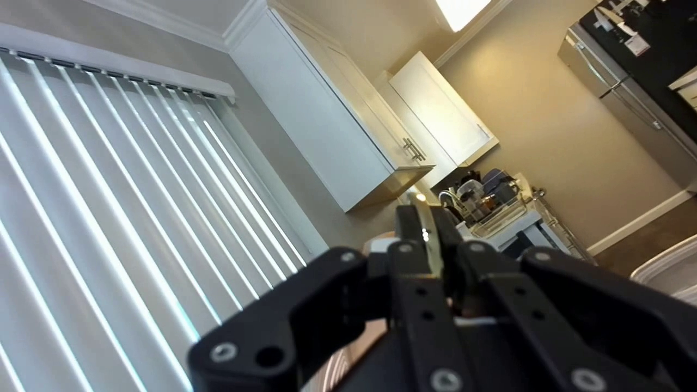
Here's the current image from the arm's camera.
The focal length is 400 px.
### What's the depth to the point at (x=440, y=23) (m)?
About 3.69 meters

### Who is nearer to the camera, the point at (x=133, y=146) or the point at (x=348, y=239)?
The point at (x=133, y=146)

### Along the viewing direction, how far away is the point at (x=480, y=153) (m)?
About 4.02 meters

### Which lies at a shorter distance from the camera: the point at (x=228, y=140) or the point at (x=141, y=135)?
The point at (x=141, y=135)

